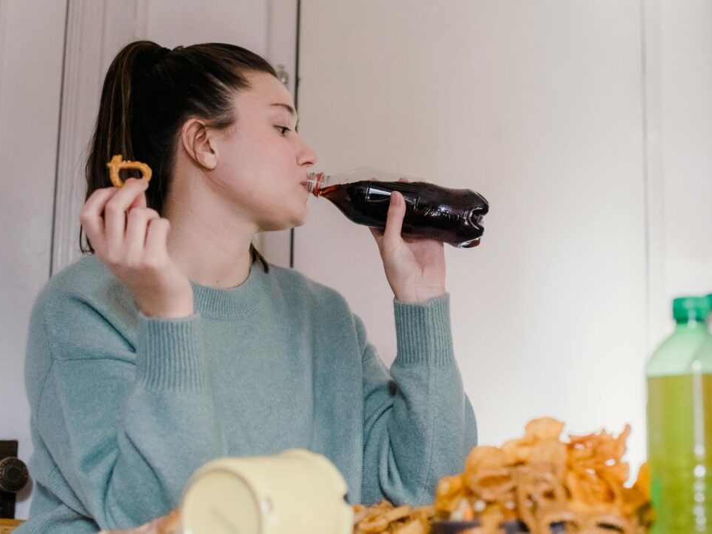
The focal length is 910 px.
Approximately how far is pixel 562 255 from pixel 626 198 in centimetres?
16

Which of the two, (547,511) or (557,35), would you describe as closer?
(547,511)

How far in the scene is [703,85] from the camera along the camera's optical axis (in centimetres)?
169

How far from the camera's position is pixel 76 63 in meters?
1.78

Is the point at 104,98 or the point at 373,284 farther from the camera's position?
the point at 373,284

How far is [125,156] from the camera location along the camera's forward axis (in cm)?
139

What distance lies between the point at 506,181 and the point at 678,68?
0.39m

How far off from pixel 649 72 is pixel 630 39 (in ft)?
0.26

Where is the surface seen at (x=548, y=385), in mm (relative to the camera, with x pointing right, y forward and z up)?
(374, 1766, -229)

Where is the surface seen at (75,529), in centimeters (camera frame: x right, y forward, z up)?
(-35, 115, -33)

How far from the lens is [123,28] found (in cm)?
185

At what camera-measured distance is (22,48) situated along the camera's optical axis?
174 centimetres

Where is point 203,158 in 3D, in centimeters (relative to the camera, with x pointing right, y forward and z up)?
(-22, 134, 16)

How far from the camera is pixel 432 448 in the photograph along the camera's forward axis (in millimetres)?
1249

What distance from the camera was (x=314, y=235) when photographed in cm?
200

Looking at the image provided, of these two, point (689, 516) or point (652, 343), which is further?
point (652, 343)

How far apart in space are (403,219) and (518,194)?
0.59 meters

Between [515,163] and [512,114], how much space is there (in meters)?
0.10

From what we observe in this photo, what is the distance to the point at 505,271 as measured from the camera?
1.83m

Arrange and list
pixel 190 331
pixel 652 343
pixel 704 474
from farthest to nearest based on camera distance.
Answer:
1. pixel 652 343
2. pixel 190 331
3. pixel 704 474

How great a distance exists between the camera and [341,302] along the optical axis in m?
1.50

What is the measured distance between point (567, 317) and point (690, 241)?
268 millimetres

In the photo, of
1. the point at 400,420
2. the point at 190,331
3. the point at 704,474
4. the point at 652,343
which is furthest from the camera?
the point at 652,343
